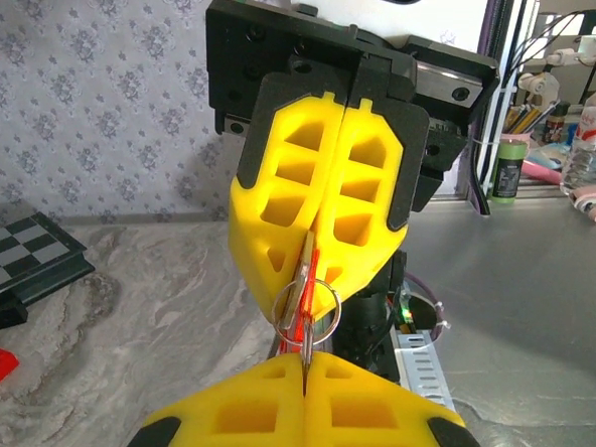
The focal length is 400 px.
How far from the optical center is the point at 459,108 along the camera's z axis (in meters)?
0.148

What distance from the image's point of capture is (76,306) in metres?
0.540

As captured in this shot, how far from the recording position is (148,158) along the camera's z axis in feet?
2.408

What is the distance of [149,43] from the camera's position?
0.629 m

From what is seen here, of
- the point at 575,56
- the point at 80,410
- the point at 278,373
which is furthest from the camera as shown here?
the point at 575,56

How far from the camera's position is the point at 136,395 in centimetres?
42.2

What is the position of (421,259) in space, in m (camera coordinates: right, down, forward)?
(0.188, 0.055, 0.600)

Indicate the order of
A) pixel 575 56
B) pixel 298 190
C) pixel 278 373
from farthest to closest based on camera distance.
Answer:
1. pixel 575 56
2. pixel 298 190
3. pixel 278 373

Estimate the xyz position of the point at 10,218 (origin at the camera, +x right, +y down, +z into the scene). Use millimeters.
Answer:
(-595, -9, 807)

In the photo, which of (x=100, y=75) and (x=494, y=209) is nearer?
(x=100, y=75)

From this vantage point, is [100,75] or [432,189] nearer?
[432,189]

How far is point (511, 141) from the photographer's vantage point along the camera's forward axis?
68.2 centimetres

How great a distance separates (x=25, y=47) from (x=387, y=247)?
75.5 centimetres

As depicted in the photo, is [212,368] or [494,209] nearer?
[212,368]

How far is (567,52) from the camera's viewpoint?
0.969 m

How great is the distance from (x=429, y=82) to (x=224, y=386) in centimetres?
12.3

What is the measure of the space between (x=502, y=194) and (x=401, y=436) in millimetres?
753

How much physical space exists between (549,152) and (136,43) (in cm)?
84.5

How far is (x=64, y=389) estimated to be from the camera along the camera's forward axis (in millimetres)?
430

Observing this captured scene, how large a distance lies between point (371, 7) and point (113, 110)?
0.645 metres

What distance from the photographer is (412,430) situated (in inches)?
2.35

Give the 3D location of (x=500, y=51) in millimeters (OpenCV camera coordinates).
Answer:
(306, -258, 594)

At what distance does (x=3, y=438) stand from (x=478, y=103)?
0.504 metres
